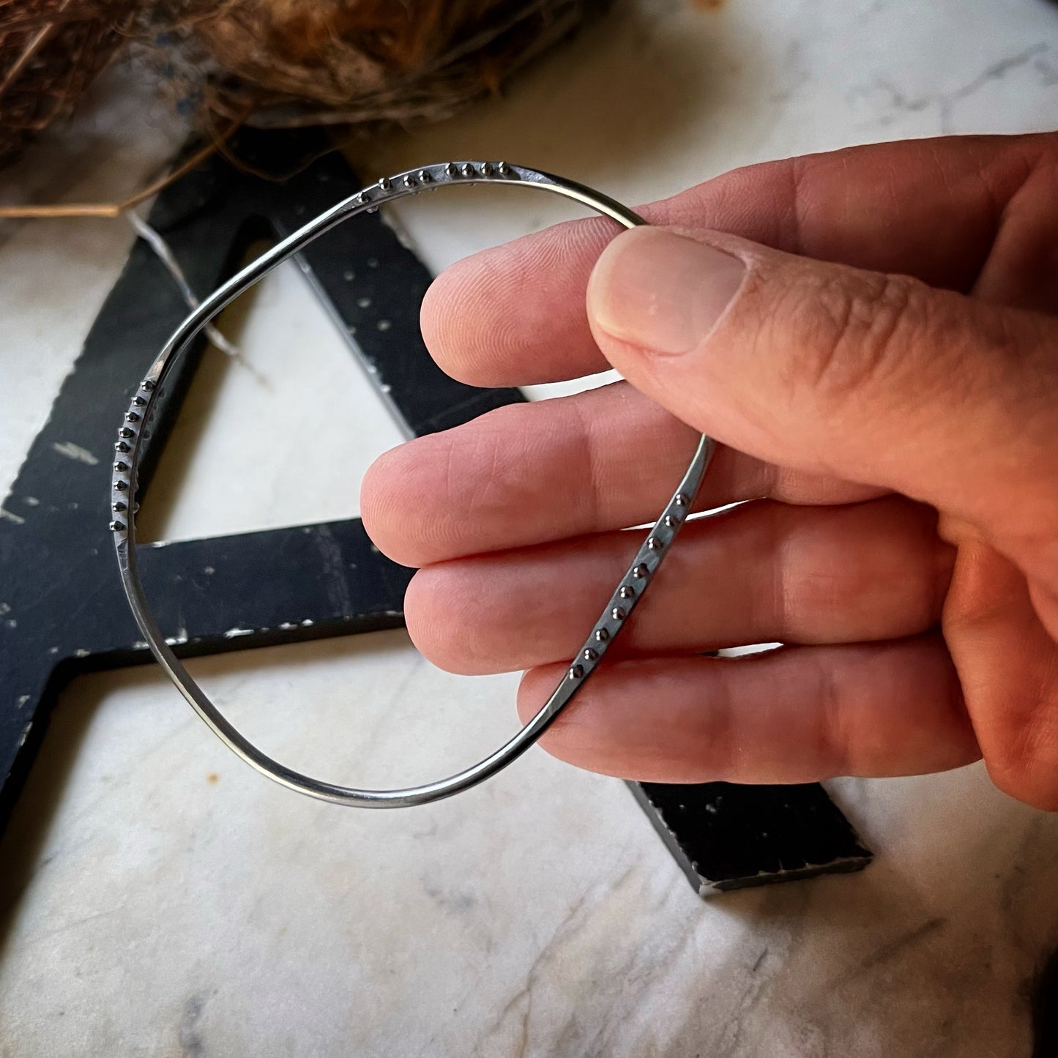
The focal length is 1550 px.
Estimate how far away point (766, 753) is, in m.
0.167
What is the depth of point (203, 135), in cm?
22.8
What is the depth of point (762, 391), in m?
0.143
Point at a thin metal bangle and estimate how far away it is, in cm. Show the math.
Location: (206, 315)
Edge pixels: (375, 807), (401, 173)
Size in pixels = √((401 − 375)² + (807 − 173)²) = 635 px
Physical size ≈ 6.8 cm
Depth = focal length × physical size / size in pixels = 1550 × 6.8 / 635 = 16.6 cm
